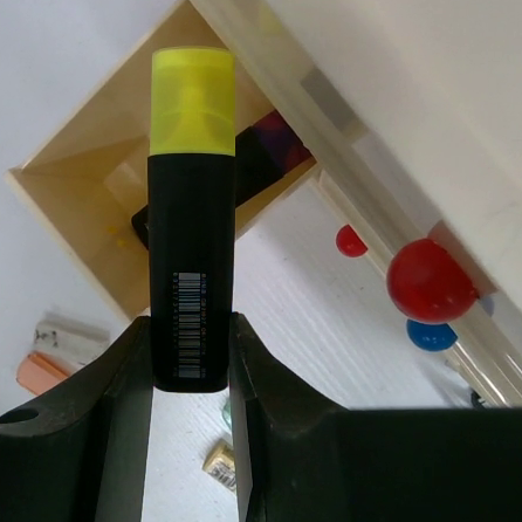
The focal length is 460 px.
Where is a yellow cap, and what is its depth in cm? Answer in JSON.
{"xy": [192, 103], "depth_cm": 13.5}
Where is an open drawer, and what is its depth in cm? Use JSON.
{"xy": [73, 179], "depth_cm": 20.3}
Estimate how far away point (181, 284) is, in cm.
13.7
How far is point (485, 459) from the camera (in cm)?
3.1
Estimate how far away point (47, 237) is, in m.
0.337
